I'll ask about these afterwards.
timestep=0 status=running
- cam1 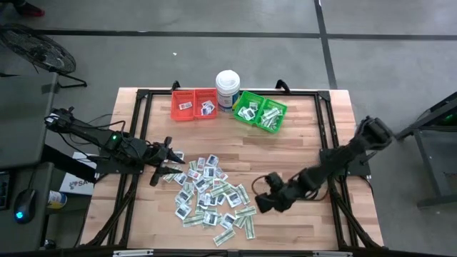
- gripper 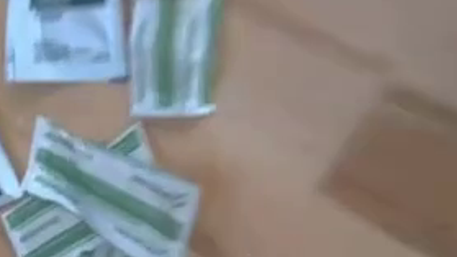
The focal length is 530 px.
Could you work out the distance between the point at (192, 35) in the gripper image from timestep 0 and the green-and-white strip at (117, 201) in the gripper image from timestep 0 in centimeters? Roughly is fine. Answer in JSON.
{"answer_cm": 7}
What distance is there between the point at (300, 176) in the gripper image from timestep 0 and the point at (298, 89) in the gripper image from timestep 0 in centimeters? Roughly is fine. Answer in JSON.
{"answer_cm": 3}
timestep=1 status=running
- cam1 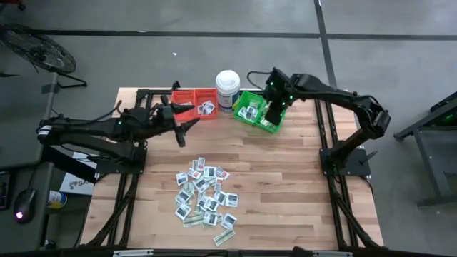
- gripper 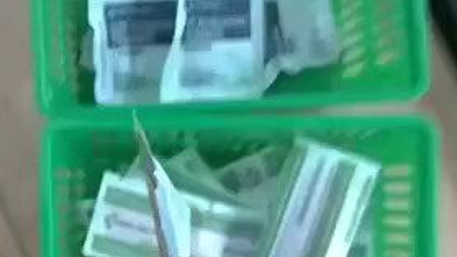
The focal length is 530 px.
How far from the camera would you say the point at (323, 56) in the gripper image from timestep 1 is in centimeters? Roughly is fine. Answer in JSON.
{"answer_cm": 27}
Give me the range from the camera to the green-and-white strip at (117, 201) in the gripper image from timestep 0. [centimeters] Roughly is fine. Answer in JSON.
{"answer_cm": 20}
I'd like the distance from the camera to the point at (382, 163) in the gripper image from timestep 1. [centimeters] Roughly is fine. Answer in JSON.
{"answer_cm": 24}
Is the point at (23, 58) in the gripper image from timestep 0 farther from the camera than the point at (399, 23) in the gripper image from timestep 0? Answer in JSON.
{"answer": true}
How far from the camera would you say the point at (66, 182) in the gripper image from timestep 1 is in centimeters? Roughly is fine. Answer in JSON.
{"answer_cm": 20}
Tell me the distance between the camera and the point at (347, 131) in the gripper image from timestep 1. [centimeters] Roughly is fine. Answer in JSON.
{"answer_cm": 23}
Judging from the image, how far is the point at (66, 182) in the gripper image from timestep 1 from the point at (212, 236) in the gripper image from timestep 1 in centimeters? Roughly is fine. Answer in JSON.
{"answer_cm": 6}
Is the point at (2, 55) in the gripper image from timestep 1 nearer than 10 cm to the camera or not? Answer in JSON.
{"answer": false}
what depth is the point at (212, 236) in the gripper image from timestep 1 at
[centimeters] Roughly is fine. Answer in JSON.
{"answer_cm": 21}
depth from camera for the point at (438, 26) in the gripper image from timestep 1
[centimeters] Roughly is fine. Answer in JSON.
{"answer_cm": 29}
